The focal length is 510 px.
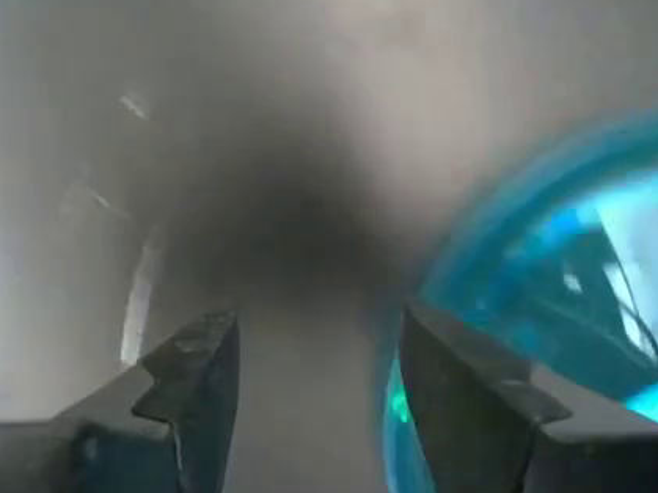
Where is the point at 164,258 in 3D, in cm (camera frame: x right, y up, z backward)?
(-4.7, -0.3, -14.3)

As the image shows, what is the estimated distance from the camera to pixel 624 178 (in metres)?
0.140

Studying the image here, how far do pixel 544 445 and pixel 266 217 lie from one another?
94mm

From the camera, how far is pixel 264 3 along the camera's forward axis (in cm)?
13.1

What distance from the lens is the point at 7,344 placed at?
0.146 meters

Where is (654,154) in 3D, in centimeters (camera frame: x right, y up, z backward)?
(8.3, 2.4, -14.0)

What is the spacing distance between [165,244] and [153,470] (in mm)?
98

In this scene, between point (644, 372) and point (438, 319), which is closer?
point (438, 319)

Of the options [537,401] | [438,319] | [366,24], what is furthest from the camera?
[366,24]

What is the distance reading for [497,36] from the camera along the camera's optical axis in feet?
0.439

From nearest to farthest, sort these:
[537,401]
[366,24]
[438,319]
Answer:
[537,401] < [438,319] < [366,24]

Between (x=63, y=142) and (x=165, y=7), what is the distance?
0.152 ft

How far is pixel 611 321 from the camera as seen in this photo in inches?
5.77

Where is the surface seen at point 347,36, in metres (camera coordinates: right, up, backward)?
(0.005, 0.054, -0.133)

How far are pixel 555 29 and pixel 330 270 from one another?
8.4cm

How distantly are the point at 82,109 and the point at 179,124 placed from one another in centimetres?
2.8

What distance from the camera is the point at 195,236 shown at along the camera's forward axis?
14.2 cm

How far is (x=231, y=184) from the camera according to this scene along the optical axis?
0.139 m

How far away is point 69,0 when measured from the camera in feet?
0.423

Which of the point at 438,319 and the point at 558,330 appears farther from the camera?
the point at 558,330

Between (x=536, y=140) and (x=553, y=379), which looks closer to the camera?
(x=553, y=379)

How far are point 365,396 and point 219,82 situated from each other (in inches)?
3.84

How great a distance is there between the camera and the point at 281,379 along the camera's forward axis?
15.0cm
